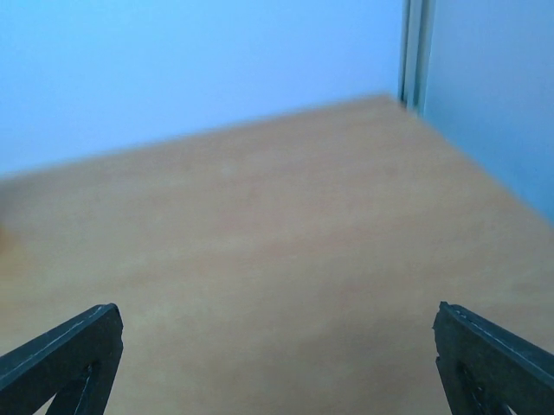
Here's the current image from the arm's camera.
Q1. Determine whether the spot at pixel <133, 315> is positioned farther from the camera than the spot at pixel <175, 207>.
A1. No.

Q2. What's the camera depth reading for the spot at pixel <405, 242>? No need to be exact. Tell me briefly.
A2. Close to 0.27 m.

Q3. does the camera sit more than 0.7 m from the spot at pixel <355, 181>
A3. No.

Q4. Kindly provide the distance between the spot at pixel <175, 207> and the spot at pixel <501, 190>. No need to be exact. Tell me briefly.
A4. Around 0.31 m, point to point.

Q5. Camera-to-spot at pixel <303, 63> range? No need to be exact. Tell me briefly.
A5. Estimated at 0.47 m.

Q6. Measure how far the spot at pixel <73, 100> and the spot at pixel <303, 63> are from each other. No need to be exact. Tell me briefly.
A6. Best guess: 0.32 m.

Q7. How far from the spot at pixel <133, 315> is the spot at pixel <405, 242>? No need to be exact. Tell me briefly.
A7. Close to 0.22 m.

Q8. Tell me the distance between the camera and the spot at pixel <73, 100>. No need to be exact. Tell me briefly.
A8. Around 0.45 m.

